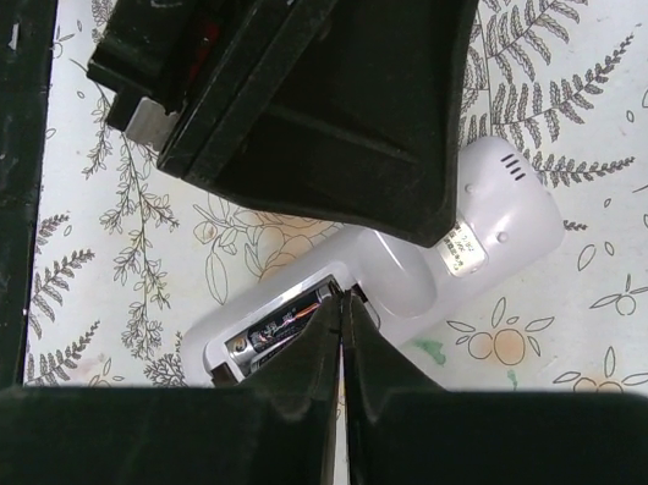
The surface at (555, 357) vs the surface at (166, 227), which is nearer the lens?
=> the surface at (555, 357)
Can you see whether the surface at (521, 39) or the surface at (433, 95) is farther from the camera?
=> the surface at (521, 39)
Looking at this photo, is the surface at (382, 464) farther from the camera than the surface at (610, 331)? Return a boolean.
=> false
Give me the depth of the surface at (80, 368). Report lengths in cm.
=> roughly 20.2 centimeters
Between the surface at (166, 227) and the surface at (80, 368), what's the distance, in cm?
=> roughly 7.0 centimeters
